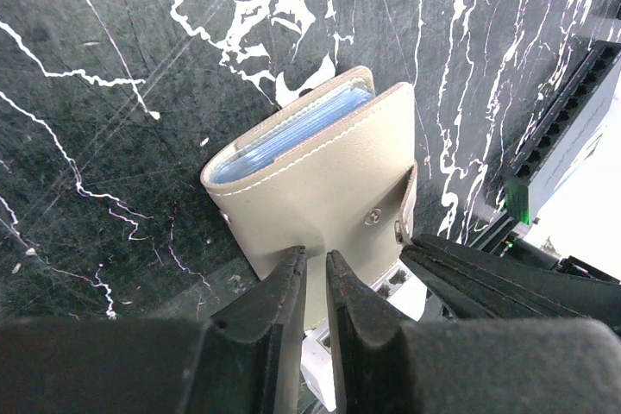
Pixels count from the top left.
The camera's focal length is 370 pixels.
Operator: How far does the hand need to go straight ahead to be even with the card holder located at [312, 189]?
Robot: That'd be 5mm.
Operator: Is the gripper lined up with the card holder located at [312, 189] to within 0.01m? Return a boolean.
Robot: False
